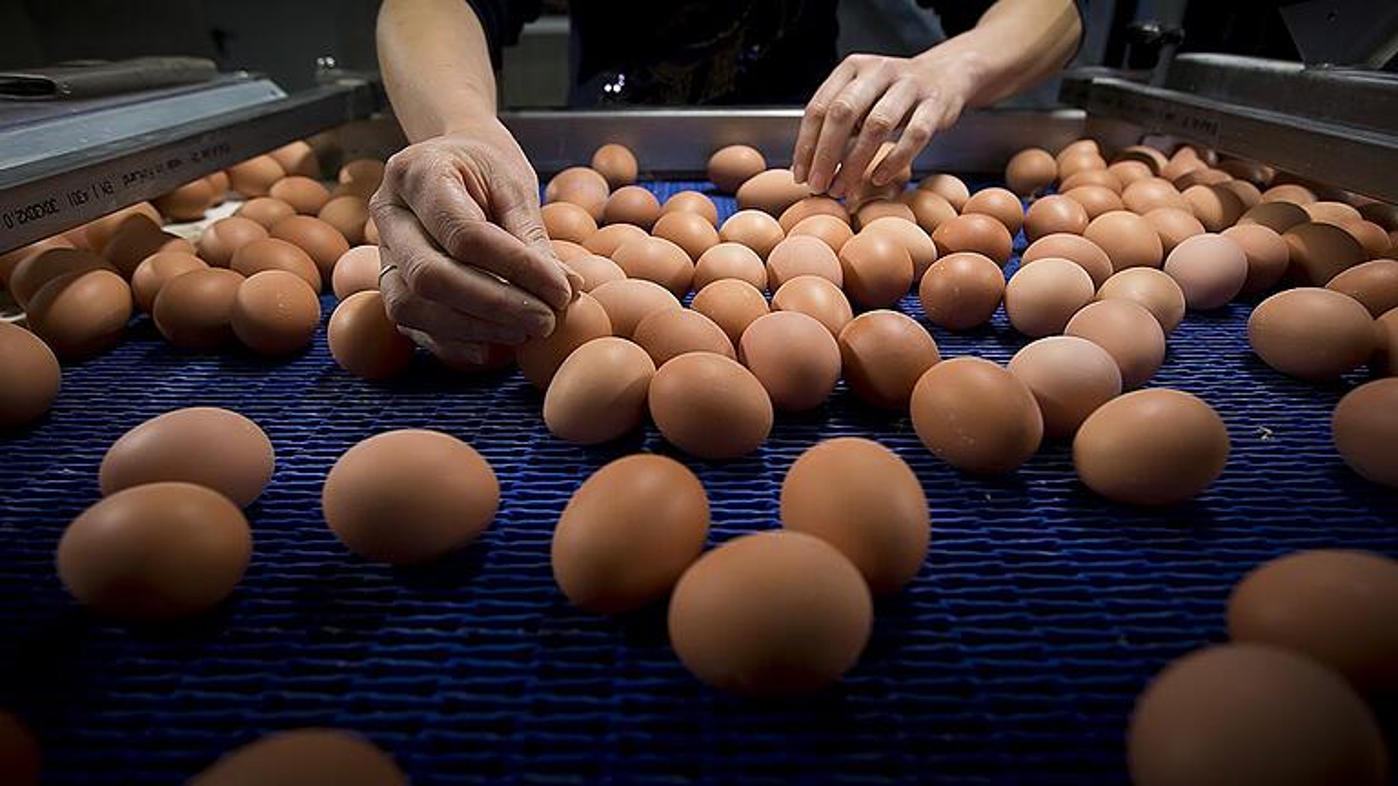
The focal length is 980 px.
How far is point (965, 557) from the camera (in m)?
0.325
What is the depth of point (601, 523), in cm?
29.3
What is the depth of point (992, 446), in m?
0.349
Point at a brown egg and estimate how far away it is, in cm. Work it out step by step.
Position in the image: (770, 615)
Endpoints: (670, 623), (872, 606)
Size in the image = √((872 − 670)² + (623 − 606)²) = 203 px
Actual size ≈ 5.5 cm
Depth = focal length × actual size ÷ size in the image = 980 × 5.5 ÷ 203 = 26.6 cm
